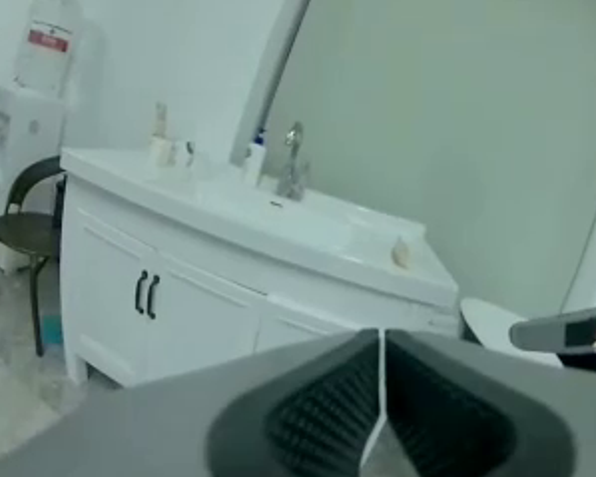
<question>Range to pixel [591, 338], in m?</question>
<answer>approximately 0.153 metres</answer>
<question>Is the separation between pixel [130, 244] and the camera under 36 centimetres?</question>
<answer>no</answer>
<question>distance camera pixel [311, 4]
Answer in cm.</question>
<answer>approximately 106.9 centimetres</answer>
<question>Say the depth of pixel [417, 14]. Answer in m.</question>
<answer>approximately 0.955 metres</answer>
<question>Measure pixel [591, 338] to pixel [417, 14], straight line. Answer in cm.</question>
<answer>approximately 131.1 centimetres</answer>
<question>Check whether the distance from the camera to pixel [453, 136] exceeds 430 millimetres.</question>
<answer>yes</answer>
